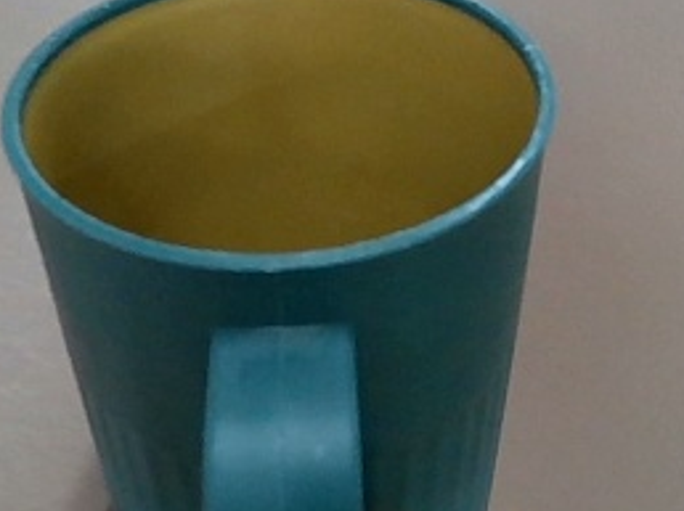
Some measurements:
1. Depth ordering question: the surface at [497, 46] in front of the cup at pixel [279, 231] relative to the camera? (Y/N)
Y
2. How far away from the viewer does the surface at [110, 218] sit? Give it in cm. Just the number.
17.7
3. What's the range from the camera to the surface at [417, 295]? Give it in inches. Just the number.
5.3
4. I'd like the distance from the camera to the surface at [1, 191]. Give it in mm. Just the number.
278
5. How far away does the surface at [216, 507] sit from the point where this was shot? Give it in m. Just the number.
0.116
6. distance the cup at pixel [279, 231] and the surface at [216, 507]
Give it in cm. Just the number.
9.4
